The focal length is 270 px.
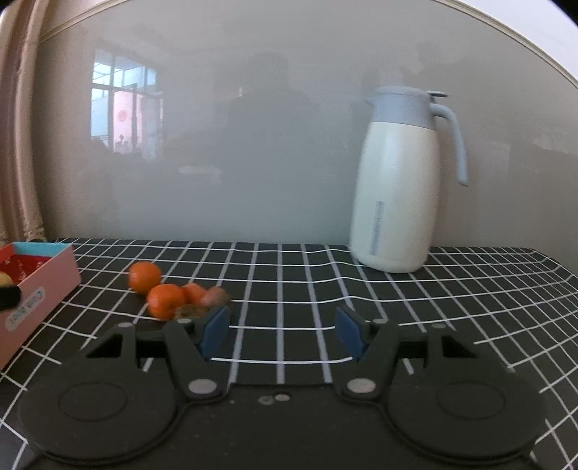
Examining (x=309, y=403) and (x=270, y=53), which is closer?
(x=309, y=403)

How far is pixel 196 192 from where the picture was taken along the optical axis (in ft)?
1.455

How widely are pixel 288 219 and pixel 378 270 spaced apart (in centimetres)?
17.8

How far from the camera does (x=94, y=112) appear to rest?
379 millimetres

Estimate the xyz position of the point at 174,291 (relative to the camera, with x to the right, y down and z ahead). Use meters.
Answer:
(-0.109, 0.044, 0.246)

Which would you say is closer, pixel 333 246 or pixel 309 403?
pixel 309 403

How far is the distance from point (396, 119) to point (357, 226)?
0.164 metres

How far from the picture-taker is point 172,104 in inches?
15.23

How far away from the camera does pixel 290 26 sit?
338 mm

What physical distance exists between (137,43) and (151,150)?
0.223 metres

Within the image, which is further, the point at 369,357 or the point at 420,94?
the point at 420,94

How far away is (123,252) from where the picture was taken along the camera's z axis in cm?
39.1

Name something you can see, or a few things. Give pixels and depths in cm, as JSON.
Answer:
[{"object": "orange tangerines", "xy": [166, 301], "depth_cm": 23.6}]

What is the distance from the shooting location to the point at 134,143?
0.408 metres

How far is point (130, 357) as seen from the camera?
6.3 centimetres

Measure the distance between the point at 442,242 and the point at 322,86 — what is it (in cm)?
37.0

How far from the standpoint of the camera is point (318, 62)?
363mm

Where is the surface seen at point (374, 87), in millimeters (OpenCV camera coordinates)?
(150, -267, 376)
